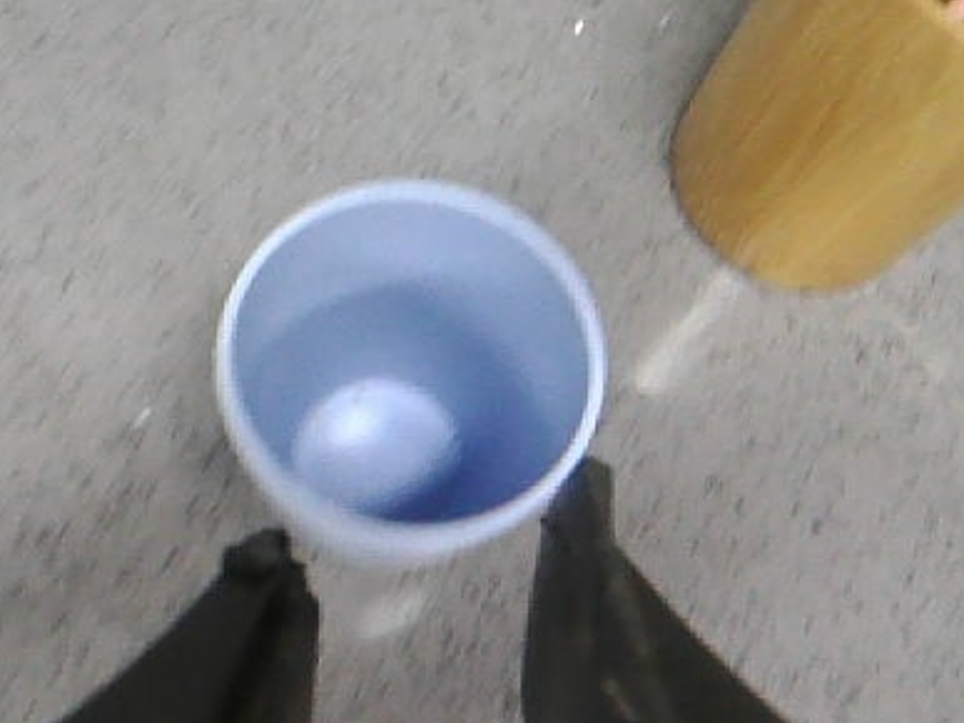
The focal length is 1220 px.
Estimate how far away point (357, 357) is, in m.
0.33
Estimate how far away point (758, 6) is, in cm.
31.8
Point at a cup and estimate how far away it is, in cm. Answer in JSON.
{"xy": [409, 355], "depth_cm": 33.0}
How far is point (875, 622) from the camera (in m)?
0.35
